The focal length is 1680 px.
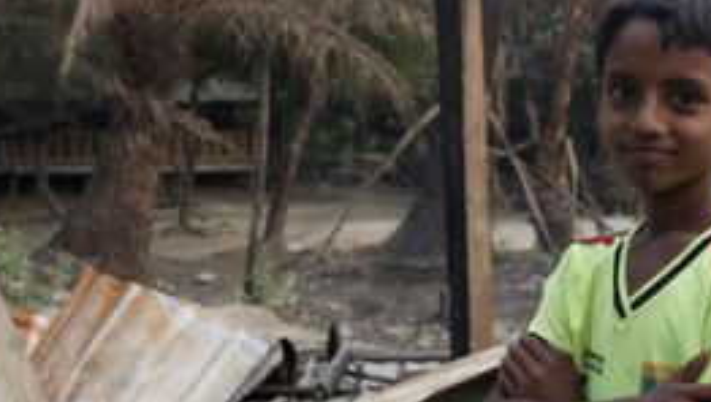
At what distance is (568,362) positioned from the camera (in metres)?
1.97

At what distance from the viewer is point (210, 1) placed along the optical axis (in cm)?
1318

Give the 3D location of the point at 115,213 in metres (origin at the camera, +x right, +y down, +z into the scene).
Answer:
(-2.05, 0.11, 14.43)

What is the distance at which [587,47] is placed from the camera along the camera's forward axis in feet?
66.9

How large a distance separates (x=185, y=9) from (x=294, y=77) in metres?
4.22

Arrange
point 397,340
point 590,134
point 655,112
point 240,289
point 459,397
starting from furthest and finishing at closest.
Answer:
point 590,134
point 240,289
point 397,340
point 459,397
point 655,112

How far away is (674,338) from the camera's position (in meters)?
1.86

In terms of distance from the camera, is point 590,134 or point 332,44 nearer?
point 332,44

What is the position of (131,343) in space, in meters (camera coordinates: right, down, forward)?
(-0.52, 0.33, 3.93)

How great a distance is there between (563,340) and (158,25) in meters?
11.7

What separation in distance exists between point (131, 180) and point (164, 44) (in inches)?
52.4

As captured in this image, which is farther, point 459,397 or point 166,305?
point 166,305

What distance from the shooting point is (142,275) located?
48.5 feet

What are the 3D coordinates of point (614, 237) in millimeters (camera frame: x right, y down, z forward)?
(318, 45, 2049)

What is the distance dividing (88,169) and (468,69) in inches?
756

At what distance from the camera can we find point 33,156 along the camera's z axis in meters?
21.9

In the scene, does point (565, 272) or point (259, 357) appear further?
point (259, 357)

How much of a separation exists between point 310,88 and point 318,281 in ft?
6.21

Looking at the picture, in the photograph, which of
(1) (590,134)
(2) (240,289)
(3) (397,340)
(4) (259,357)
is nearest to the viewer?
(4) (259,357)

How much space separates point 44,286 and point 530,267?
17.3 feet

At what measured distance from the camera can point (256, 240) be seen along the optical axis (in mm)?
15125

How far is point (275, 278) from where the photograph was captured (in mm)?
14513

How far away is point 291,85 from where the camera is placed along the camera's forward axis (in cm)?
1829
